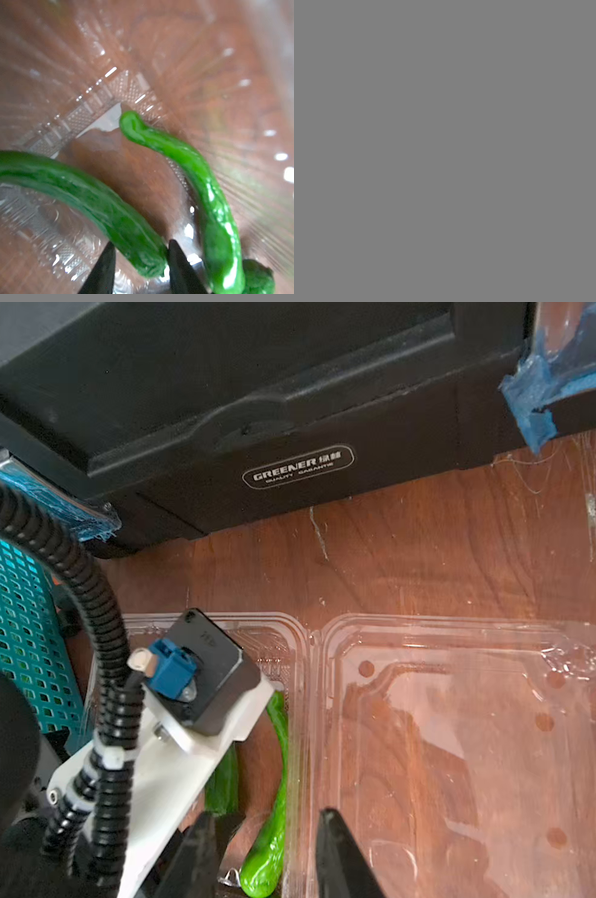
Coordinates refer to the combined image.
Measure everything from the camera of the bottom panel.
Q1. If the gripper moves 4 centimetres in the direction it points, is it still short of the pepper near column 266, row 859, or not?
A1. Yes.

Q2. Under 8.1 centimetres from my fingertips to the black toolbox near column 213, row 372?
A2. No.

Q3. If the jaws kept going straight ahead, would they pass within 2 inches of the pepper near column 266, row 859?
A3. No.

